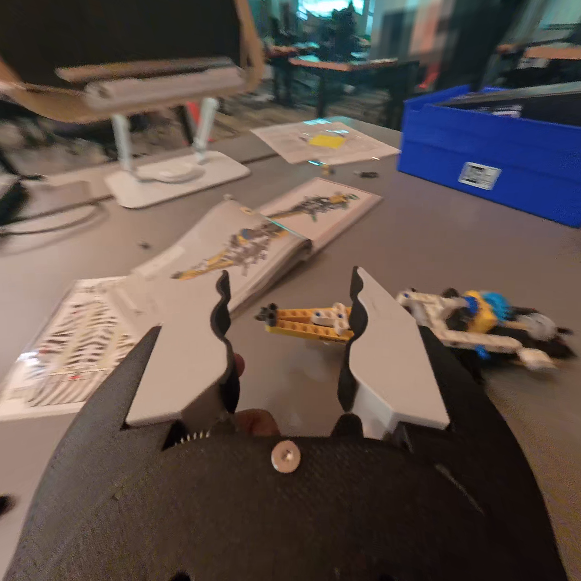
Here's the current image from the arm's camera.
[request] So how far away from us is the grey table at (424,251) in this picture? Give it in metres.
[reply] 0.289
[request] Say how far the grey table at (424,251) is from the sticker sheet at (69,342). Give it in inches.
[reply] 14.6
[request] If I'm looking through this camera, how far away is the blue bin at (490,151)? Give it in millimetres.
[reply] 333
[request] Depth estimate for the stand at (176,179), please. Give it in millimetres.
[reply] 428
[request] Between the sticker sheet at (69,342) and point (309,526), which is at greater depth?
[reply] sticker sheet at (69,342)
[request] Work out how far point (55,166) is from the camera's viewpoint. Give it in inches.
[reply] 95.4
